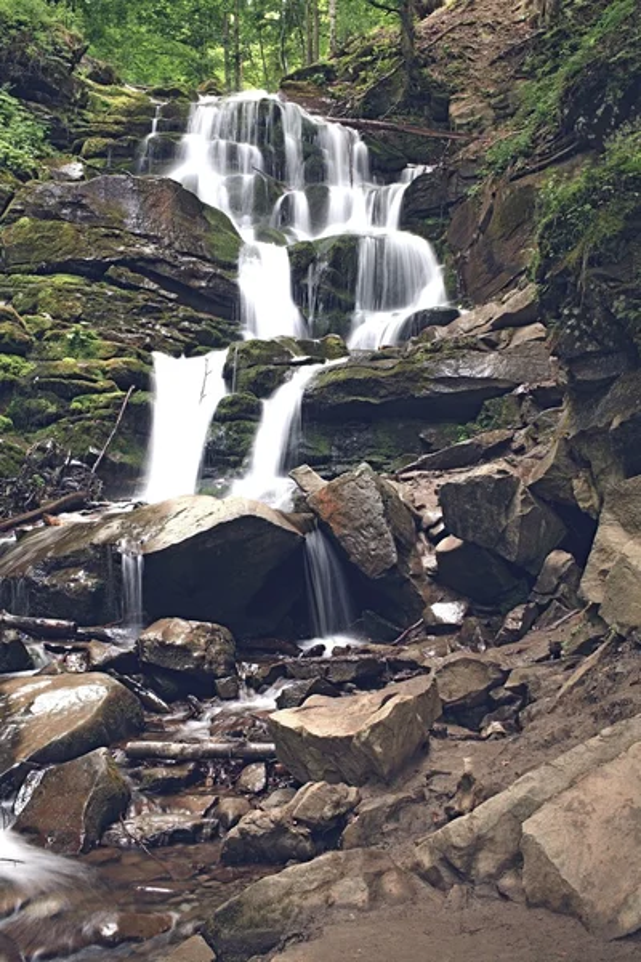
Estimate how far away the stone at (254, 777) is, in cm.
737.5
